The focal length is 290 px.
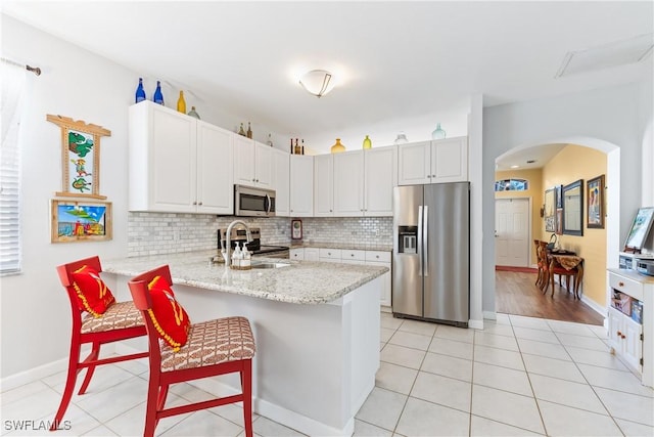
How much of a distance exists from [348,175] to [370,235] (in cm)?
100

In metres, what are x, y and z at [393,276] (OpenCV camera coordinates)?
(0.84, 0.73, 3.64)

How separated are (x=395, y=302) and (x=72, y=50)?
13.0 feet

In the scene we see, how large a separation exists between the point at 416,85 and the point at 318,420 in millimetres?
2970

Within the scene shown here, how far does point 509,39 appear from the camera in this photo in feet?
7.19

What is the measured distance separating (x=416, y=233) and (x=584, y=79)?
2.23m

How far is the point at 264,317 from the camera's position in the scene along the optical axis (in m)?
1.73

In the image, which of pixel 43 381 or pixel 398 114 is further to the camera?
pixel 398 114

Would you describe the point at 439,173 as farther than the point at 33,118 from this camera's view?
Yes

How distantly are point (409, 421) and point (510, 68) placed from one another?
297 centimetres

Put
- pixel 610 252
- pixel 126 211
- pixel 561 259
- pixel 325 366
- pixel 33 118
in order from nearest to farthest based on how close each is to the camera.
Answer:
pixel 325 366, pixel 33 118, pixel 126 211, pixel 610 252, pixel 561 259

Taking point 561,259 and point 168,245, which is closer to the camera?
point 168,245

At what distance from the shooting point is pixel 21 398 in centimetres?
191

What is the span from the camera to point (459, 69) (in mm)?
2643

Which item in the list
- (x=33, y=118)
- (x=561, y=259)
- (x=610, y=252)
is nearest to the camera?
(x=33, y=118)

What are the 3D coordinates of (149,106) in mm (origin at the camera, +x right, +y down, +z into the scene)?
(-1558, -979, 2541)

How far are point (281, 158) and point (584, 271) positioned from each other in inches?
195

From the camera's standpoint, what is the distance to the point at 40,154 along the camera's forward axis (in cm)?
213

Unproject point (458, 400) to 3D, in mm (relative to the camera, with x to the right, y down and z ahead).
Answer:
(868, 1202, 1910)

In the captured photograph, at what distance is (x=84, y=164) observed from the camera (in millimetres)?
2355

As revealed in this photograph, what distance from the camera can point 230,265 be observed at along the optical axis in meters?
2.13

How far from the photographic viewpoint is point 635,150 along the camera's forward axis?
2965 mm

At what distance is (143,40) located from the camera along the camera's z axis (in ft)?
7.30
